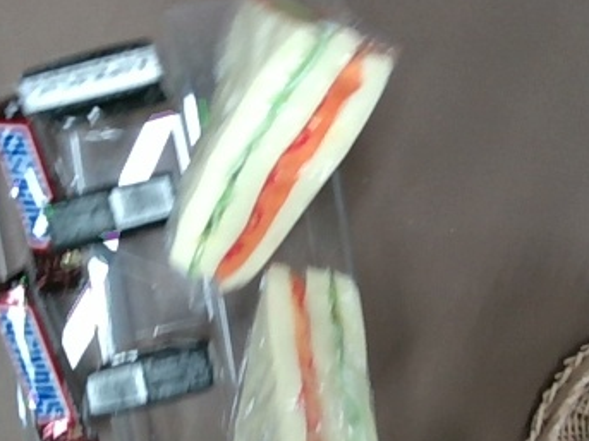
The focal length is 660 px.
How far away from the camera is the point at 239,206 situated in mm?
306

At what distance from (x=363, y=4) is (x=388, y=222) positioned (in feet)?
0.538

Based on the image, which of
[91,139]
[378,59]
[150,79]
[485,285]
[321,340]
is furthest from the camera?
[485,285]

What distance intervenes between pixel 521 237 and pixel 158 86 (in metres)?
0.303

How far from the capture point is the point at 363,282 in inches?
20.05

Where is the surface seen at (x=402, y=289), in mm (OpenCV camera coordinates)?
(83, 54, 511)

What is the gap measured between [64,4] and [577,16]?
0.385 meters

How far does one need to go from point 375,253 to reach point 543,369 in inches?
6.45

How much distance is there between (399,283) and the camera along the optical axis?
0.511 meters

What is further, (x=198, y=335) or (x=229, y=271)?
(x=198, y=335)

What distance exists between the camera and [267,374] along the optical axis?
312mm

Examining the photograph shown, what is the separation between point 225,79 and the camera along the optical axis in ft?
1.031

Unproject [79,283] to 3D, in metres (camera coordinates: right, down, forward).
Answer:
(-0.154, 0.046, 0.466)

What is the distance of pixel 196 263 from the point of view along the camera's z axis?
331mm

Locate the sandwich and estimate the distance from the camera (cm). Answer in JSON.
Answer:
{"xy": [284, 141], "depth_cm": 28.2}

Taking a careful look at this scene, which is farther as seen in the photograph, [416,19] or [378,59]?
[416,19]

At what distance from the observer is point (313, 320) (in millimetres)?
330

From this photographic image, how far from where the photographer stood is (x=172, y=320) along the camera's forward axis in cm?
49.4
